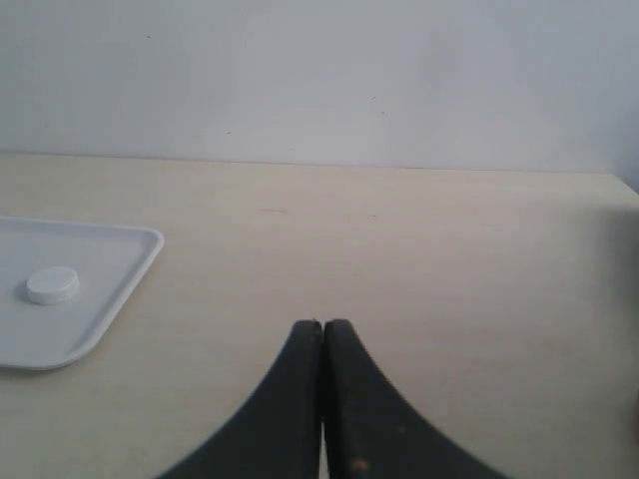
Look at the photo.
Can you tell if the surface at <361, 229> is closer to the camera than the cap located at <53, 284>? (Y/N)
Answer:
N
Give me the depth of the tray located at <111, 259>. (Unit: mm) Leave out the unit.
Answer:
475
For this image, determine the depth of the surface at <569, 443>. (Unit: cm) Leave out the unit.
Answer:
31.7
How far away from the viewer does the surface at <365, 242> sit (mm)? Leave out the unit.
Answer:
519
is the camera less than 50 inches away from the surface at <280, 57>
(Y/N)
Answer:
Y
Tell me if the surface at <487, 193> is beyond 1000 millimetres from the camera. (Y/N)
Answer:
N
